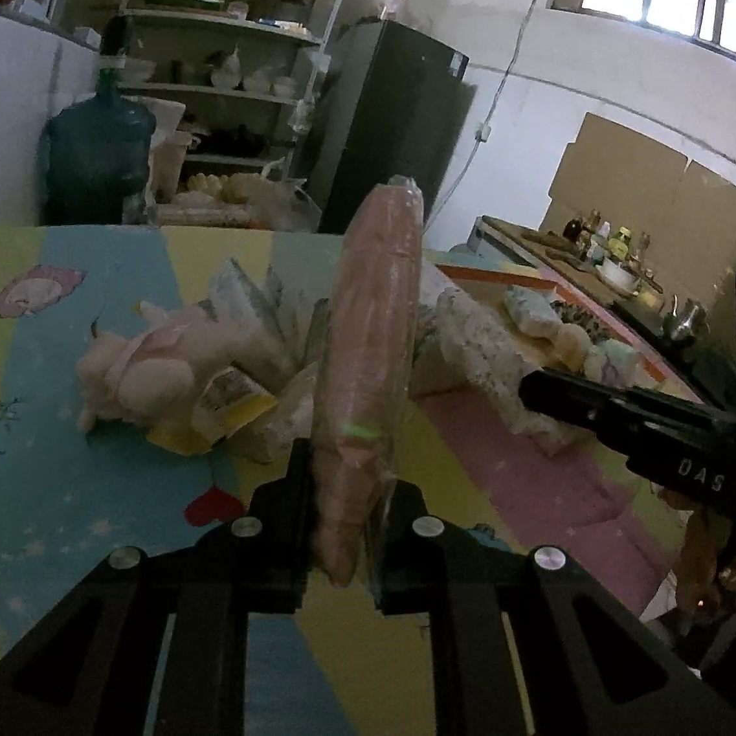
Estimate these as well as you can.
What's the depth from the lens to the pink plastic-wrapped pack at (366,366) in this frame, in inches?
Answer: It's roughly 3.1 in from the lens.
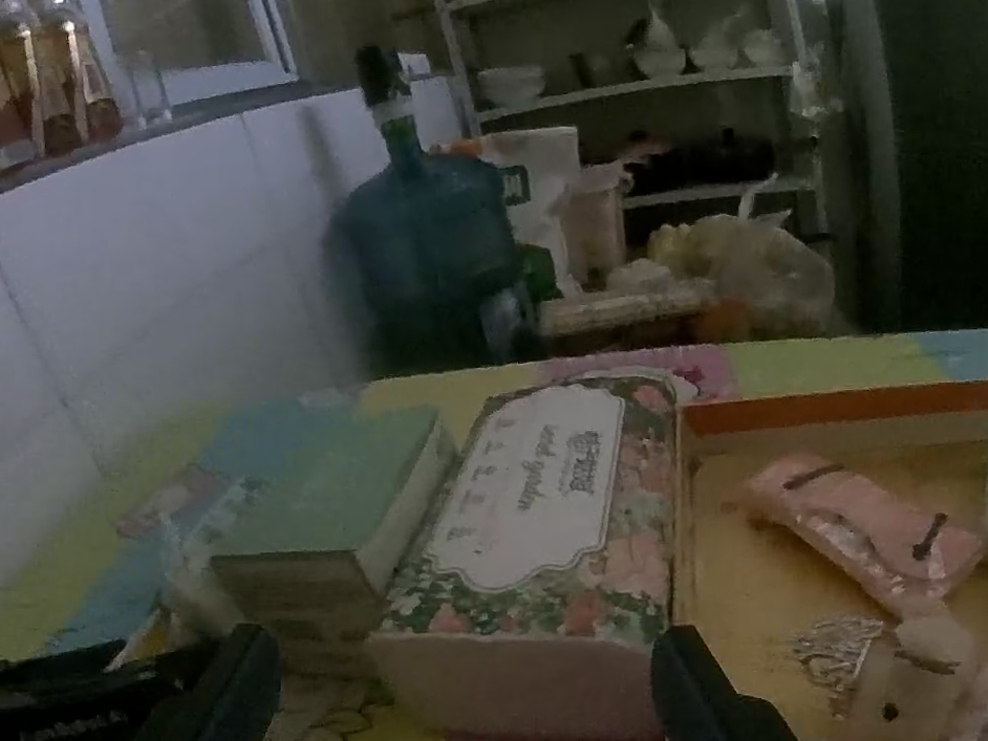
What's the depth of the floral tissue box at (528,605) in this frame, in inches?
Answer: It's roughly 6.6 in from the lens.
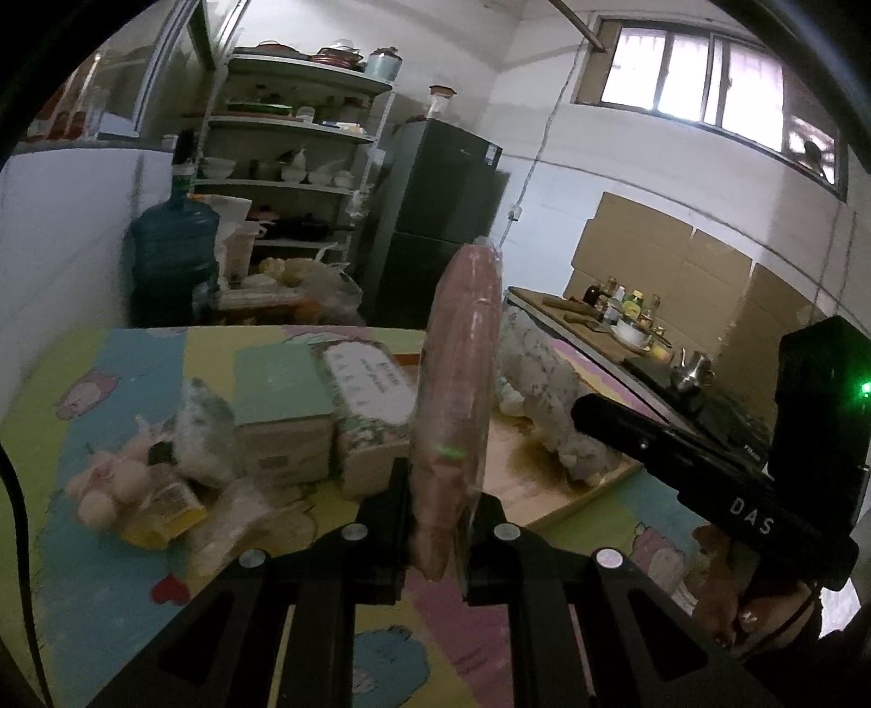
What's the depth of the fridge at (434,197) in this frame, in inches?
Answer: It's roughly 68.1 in from the lens.
